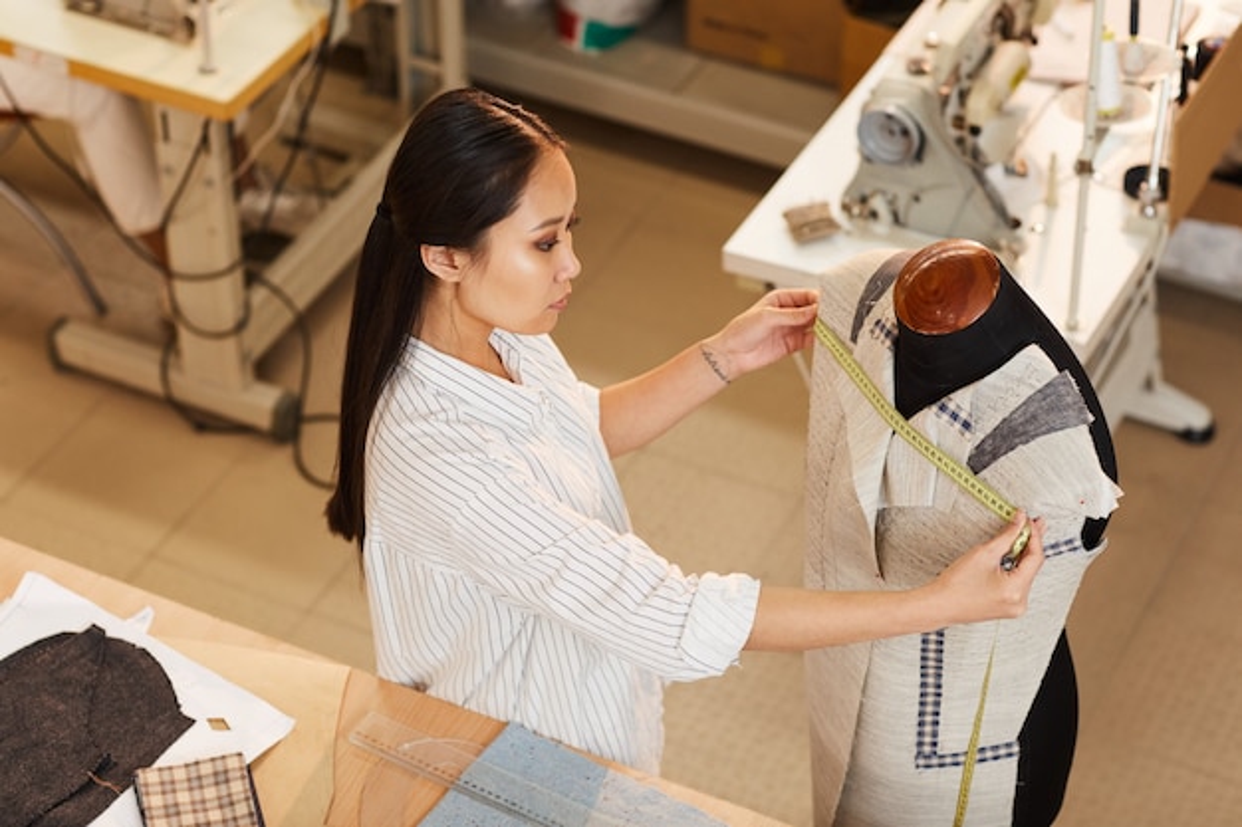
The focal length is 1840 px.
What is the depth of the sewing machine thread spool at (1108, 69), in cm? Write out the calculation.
Edge pixels: (1109, 31), (1109, 119)
True size ≈ 13.1 cm
Apparent size = 119 - 31 = 88 px
Distance from the camera = focal length × true size / apparent size = 1840 × 13.1 / 88 = 273.9 cm
